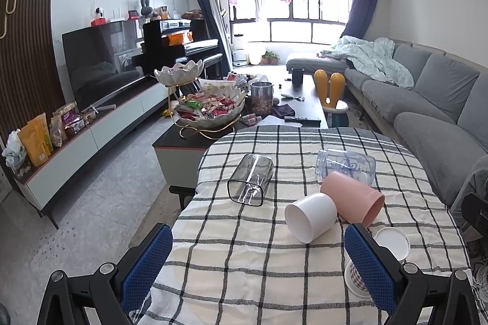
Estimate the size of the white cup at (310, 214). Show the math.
Actual size ~ 8.5 cm
Edges: (289, 230), (332, 199)
Size in pixels = sqrt((332 - 289)**2 + (230 - 199)**2) = 53 px
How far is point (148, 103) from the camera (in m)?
1.78
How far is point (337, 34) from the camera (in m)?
3.81
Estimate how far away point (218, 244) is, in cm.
31.8
